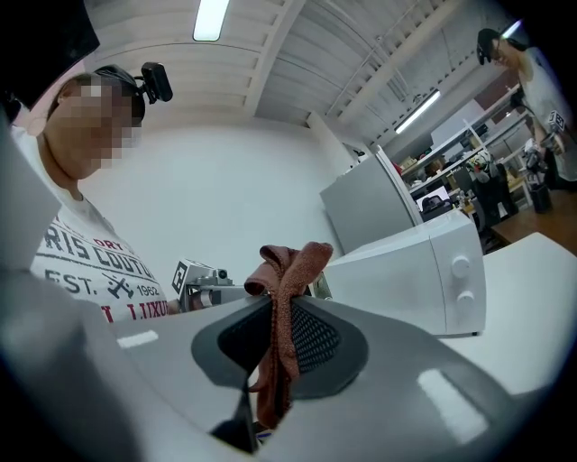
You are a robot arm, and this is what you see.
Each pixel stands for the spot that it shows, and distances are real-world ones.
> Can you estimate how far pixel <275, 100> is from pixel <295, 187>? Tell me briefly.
1.3 m
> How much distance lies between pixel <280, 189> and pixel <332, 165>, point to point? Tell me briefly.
Close to 0.9 m.
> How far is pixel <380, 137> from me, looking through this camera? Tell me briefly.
Close to 2.5 m.
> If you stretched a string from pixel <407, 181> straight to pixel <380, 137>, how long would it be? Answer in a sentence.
The distance is about 1.2 m.
